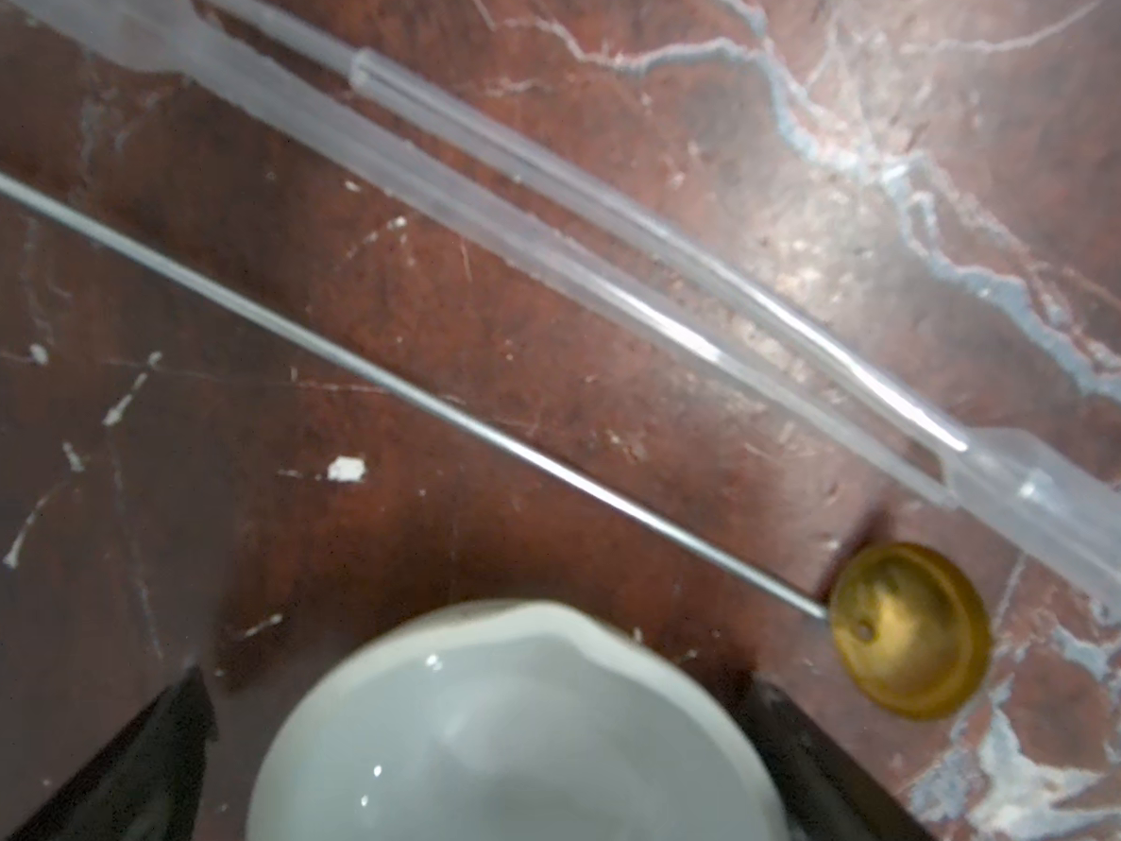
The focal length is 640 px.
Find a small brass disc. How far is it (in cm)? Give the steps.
Pixel: (906, 609)
Opposite edges: (855, 682), (963, 575)
Apparent size = √((963 − 855)² + (682 − 575)²) = 152 px
Real size ≈ 1.9 cm
Distance from the camera = focal length × real size / apparent size = 640 × 1.9 / 152 = 8.0 cm
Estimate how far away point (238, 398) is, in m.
0.088
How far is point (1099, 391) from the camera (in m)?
0.081
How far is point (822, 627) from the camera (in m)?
0.092
